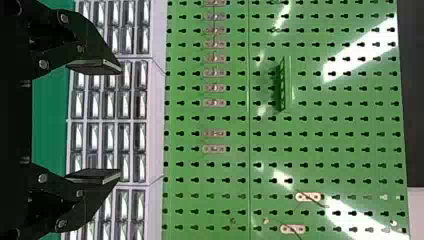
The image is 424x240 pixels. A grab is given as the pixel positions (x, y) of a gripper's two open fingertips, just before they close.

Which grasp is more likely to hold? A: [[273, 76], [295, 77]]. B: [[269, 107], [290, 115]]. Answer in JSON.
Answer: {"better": "A", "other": "off_balance"}

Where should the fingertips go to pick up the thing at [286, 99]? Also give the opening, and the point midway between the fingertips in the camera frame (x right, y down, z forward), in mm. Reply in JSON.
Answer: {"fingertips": [[276, 89], [293, 87]], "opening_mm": 54, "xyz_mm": [221, -103, 664]}

